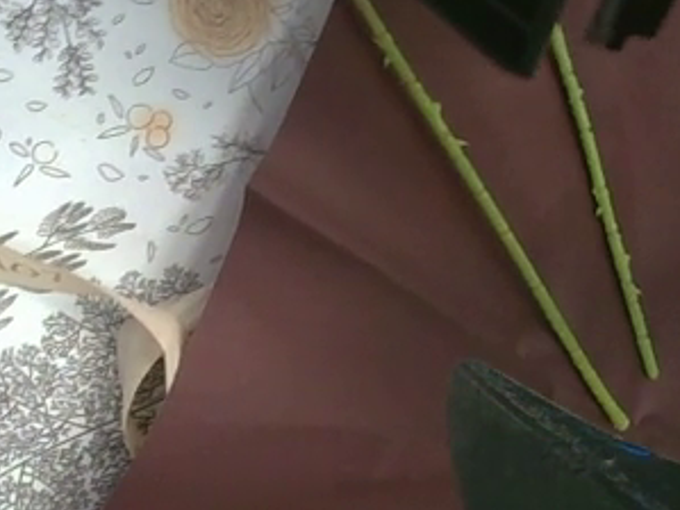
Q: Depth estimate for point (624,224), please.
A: 42.2 centimeters
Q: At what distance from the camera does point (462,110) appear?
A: 37.2 centimeters
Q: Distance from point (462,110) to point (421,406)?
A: 12.0 centimeters
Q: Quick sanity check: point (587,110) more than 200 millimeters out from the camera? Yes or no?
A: yes
